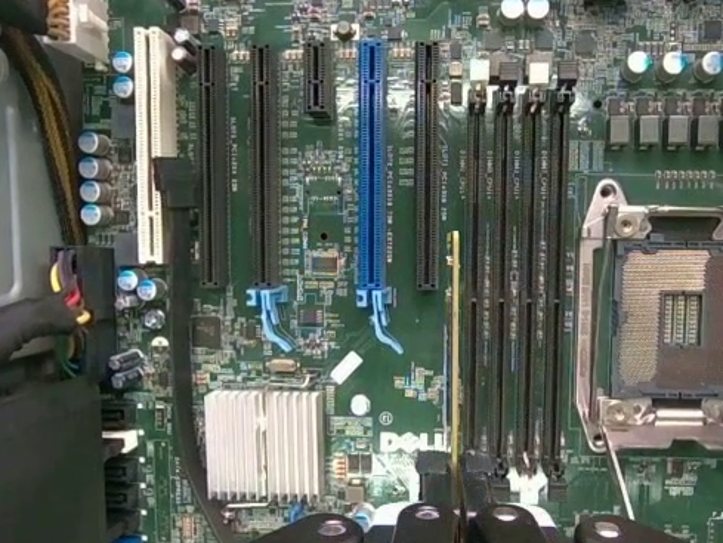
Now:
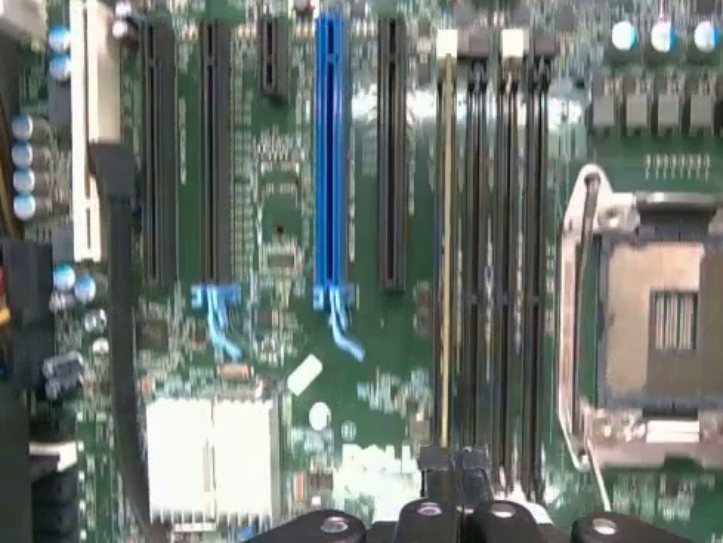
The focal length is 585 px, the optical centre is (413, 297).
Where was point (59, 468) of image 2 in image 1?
[124, 451]
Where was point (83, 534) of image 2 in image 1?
[144, 512]
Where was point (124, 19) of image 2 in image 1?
[183, 44]
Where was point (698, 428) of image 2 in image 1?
[702, 415]
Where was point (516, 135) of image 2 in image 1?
[540, 151]
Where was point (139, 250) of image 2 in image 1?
[196, 255]
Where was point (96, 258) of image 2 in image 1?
[159, 262]
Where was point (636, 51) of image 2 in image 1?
[649, 73]
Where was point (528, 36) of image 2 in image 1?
[553, 64]
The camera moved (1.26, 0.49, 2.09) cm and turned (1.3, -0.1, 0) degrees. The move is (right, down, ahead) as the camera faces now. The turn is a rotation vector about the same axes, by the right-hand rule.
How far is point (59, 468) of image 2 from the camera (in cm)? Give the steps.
In image 1: (124, 451)
Lens distortion: small
With the camera's turn undone = (124, 451) rotated by (-1.3, 0.1, 0) degrees = (123, 465)
Shift in x = 123 − 59 = 64 px
Pixels from centre = 123 − 413 = -290 px
Depth = (focal length × move right − pixels from centre × move ahead) ÷ shift = (585 × 1.26 − (-290) × 2.09) ÷ 64 = (737.1 − (-606.1)) ÷ 64 = 1343.2 ÷ 64 = 21.0 cm
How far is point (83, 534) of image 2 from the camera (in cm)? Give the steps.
In image 1: (144, 512)
Lens distortion: small
With the camera's turn undone = (144, 512) rotated by (-1.3, 0.1, 0) degrees = (143, 527)
Shift in x = 143 − 83 = 60 px
Pixels from centre = 143 − 413 = -270 px
Depth = (focal length × move right − pixels from centre × move ahead) ÷ shift = (585 × 1.26 − (-270) × 2.09) ÷ 60 = (737.1 − (-564.3)) ÷ 60 = 1301.4 ÷ 60 = 21.7 cm
